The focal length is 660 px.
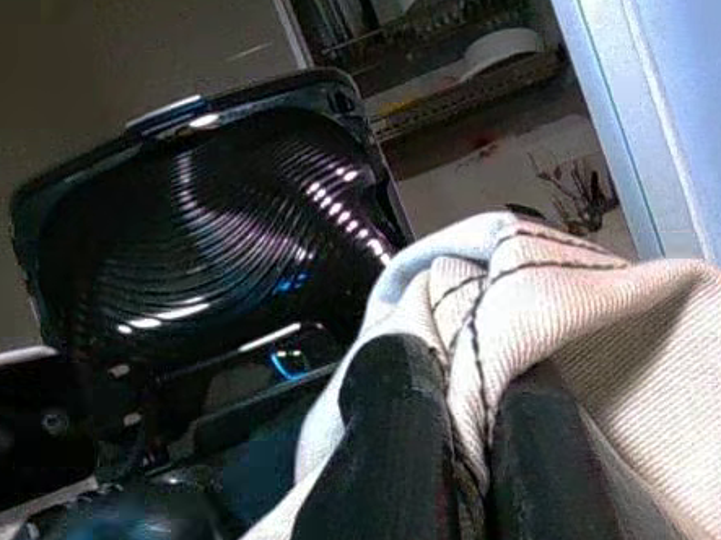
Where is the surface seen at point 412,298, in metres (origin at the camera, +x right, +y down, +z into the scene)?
(0.008, 0.004, 0.102)

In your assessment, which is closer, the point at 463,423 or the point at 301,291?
the point at 463,423

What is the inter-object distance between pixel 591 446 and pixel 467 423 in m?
0.016

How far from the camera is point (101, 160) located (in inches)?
31.78

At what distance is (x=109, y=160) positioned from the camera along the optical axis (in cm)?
80.4

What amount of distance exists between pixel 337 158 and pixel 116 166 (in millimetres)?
264

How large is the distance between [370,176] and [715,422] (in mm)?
690

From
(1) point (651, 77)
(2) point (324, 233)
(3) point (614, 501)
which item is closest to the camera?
(3) point (614, 501)

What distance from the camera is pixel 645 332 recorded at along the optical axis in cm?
9.4

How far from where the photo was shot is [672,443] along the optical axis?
91 millimetres

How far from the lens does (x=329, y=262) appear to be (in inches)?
29.51

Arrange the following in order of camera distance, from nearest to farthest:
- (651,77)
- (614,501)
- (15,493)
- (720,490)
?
1. (614,501)
2. (720,490)
3. (15,493)
4. (651,77)

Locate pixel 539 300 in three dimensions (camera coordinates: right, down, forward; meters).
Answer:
(0.024, 0.004, 0.086)

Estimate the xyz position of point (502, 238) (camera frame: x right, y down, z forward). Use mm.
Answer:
(22, -5, 101)

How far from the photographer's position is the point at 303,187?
2.492 ft

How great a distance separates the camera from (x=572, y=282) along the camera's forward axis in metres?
0.090

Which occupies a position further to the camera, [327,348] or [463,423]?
[327,348]

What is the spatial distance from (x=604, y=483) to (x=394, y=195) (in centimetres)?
73.6

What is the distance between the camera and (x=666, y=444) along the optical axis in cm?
9.1

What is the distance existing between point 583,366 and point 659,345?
0.043 ft

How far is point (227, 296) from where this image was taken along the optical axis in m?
0.758

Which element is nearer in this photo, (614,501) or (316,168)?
(614,501)
